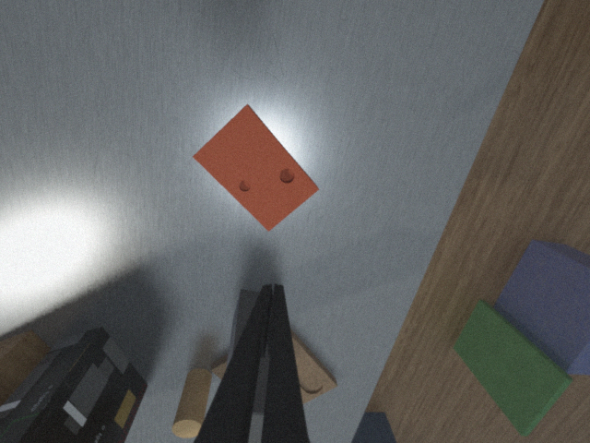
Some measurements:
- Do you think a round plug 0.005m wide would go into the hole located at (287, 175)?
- yep
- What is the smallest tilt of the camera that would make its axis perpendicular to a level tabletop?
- 24°
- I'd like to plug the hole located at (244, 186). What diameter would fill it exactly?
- 0.008m
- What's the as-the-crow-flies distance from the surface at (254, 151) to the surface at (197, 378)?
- 0.229m
